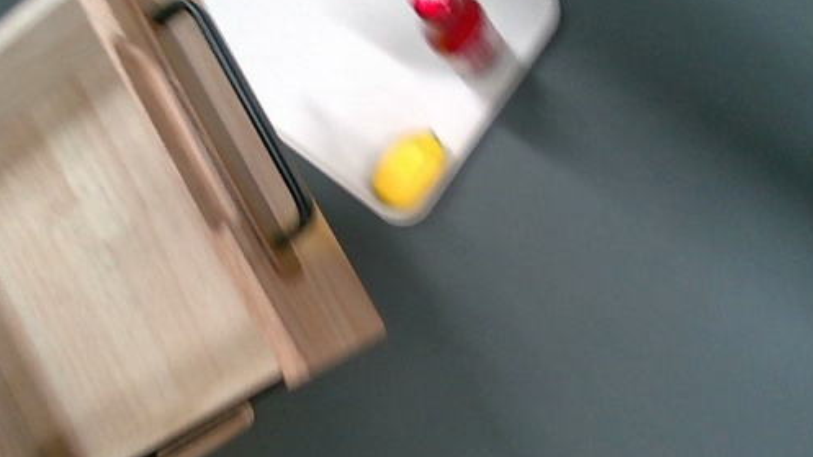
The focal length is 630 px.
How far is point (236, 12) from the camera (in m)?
0.661
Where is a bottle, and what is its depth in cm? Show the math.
Location: (458, 28)
Edge pixels: (425, 36), (480, 4)
Apparent size = √((480 − 425)² + (36 − 4)²) = 64 px
Real size ≈ 4.9 cm
Distance = focal length × real size ÷ apparent size = 630 × 4.9 ÷ 64 = 48.2 cm
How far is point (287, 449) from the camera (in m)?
0.702
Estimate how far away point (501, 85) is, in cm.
60.6
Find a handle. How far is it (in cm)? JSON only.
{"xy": [182, 4], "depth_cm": 34.7}
